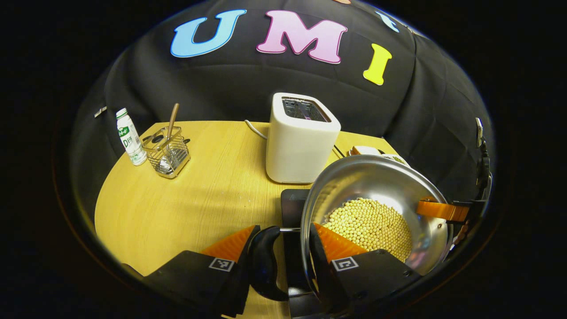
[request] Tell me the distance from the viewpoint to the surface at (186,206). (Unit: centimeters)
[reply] Approximately 22.5 centimeters
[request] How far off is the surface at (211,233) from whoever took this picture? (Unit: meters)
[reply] Approximately 0.199 meters
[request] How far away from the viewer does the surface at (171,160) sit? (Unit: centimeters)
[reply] Approximately 24.9 centimeters
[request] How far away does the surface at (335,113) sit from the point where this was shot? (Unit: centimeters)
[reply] Approximately 66.5 centimeters
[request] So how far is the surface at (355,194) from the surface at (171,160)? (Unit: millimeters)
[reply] Approximately 387 millimeters
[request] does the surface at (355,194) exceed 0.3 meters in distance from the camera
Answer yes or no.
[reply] No
